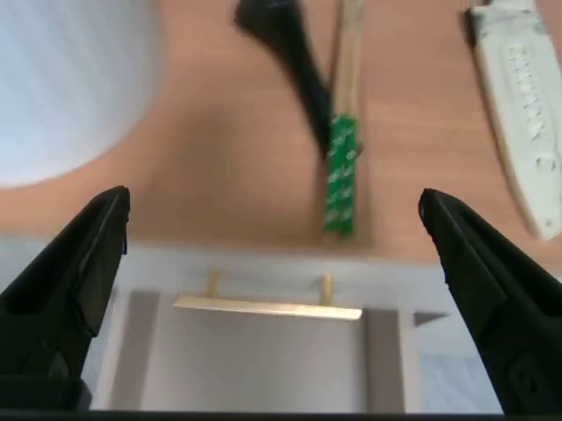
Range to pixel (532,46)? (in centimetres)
Estimated at 29.9 cm.
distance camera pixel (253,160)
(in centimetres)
25.0 cm from the camera.
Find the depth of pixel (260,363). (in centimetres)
57.6 cm or so.
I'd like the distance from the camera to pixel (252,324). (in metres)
It's 0.599 m away.
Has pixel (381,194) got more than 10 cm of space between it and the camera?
yes
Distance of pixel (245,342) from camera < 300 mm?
no
